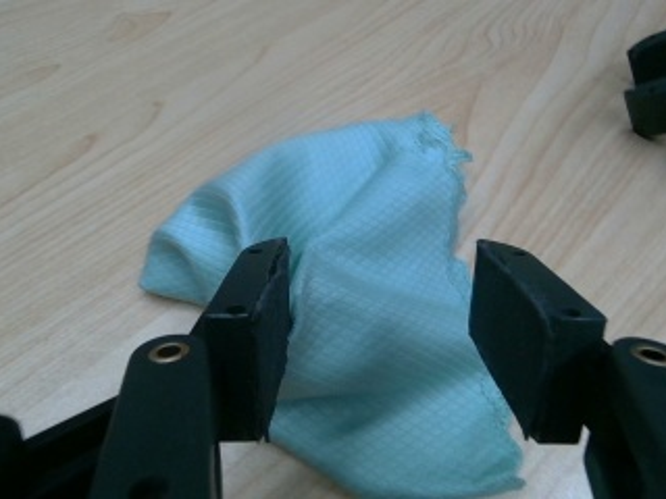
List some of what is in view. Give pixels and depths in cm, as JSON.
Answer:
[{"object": "crumpled green cloth", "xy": [365, 240], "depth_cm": 14.4}]

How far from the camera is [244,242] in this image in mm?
136

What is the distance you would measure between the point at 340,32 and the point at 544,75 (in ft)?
0.365

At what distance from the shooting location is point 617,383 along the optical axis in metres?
0.063

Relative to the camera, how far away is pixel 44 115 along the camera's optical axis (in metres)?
0.206

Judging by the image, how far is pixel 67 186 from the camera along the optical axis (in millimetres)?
184

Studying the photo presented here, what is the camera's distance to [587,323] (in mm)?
69

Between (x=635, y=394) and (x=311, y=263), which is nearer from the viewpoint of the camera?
(x=635, y=394)

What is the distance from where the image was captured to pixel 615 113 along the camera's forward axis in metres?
0.219

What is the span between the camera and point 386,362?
0.131 metres

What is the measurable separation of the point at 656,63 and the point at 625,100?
2.9 centimetres

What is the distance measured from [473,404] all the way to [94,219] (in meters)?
0.153

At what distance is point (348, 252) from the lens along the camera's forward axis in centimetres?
14.2

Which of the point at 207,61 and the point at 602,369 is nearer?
the point at 602,369

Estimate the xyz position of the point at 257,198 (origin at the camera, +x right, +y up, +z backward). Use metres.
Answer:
(-0.025, 0.017, -0.147)

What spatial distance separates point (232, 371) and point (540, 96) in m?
0.215

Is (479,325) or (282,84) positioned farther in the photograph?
(282,84)

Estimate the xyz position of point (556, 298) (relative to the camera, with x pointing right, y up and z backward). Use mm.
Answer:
(38, -8, -75)
